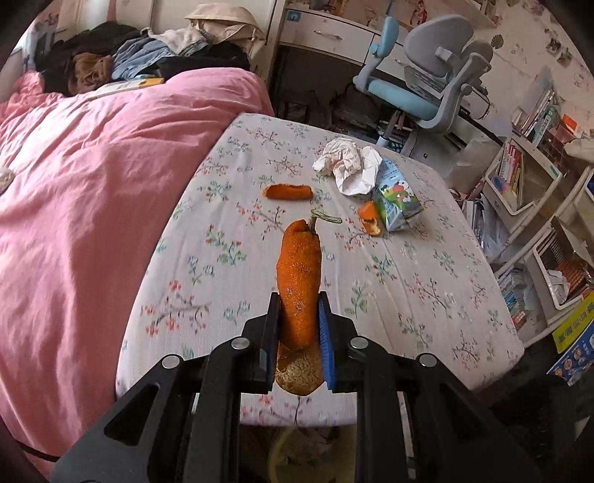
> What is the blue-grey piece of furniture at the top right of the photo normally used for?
It is normally used for sitting on, typically while working.
> distance camera the crushed drink carton located at (397, 200)
[m] Leave out the unit.
0.266
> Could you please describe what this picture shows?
A black gripper holds a long orange object above a surface covered in floral cloth, where a few scraps lie, with pink bedding, a chair and shelves around it.
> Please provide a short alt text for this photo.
Gripper holding a carrot-like object in a bedroom
> Nearer to camera: the small peel scrap located at (369, 219), or the floral-cloth table located at (427, 297)?
floral-cloth table
> Depth to the point at (286, 376), please. [m] Leave out the unit.
0.091
> From the camera's point of view, which is nearer: the blue-grey desk chair located at (427, 85) or the point at (143, 223)?
point at (143, 223)
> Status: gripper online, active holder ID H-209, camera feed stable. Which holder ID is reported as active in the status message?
H-209
